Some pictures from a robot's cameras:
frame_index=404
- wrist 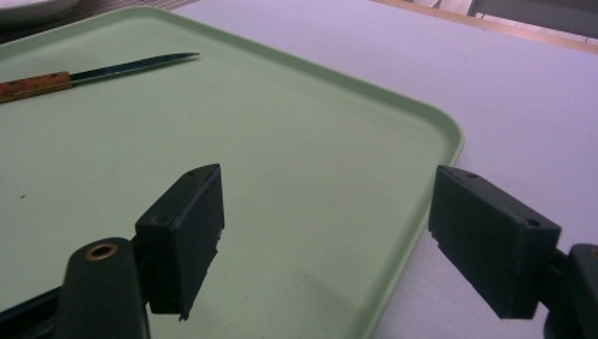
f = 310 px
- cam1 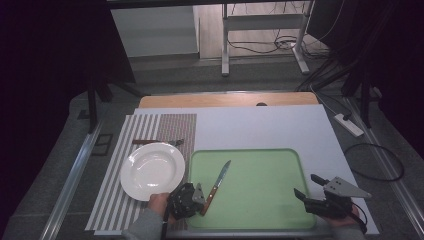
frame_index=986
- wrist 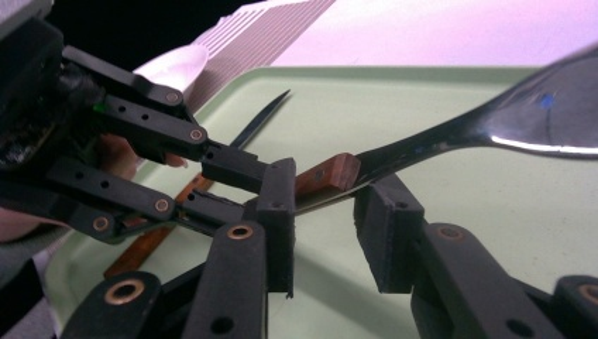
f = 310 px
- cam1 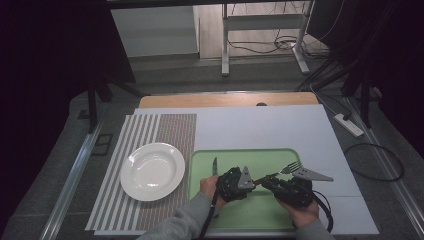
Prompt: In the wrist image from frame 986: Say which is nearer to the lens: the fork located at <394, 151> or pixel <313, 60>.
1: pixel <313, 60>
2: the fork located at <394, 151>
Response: 2

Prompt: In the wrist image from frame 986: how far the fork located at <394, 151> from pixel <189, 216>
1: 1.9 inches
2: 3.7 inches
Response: 2

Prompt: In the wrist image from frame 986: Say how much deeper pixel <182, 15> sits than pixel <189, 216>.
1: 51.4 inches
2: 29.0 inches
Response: 2

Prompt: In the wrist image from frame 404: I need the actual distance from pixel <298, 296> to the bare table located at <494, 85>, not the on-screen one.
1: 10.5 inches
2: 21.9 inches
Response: 1

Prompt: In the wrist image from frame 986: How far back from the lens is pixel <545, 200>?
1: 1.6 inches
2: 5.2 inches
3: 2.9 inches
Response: 2

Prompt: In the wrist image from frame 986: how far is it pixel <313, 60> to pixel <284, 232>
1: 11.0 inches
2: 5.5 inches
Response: 1

